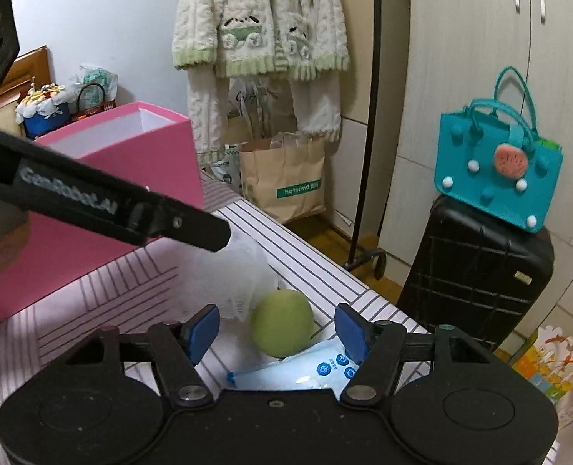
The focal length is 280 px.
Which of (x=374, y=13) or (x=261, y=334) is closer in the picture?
(x=261, y=334)

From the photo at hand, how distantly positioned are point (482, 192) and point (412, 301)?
1.207 ft

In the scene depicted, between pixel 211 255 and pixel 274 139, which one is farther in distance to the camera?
pixel 274 139

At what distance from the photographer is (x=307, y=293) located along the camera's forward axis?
22.4cm

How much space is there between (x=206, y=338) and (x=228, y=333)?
88 millimetres

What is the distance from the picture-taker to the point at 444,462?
0.031m

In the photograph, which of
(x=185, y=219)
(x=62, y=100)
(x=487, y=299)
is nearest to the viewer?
(x=185, y=219)

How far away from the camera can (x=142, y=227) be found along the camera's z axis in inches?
3.42

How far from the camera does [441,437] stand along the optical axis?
37 millimetres

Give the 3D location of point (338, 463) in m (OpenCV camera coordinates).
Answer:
(0.009, 0.039, 0.036)

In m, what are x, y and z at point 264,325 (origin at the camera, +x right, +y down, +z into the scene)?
(-0.012, 0.053, 0.156)

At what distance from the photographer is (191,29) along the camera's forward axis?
24.48 inches

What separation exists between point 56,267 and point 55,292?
2.9 centimetres

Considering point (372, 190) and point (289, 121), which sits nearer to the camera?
point (372, 190)

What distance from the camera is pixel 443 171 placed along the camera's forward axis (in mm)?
594

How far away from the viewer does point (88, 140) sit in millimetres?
329

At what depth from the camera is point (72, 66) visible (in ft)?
2.788

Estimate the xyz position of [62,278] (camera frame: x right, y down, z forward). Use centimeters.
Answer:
(-21.5, 4.2, 21.1)

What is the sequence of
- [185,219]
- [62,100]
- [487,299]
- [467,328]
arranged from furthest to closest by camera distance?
[62,100]
[467,328]
[487,299]
[185,219]

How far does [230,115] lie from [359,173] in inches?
26.69

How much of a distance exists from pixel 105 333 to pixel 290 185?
1.000 meters

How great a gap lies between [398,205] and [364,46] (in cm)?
58.8

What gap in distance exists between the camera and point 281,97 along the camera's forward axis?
1.200m
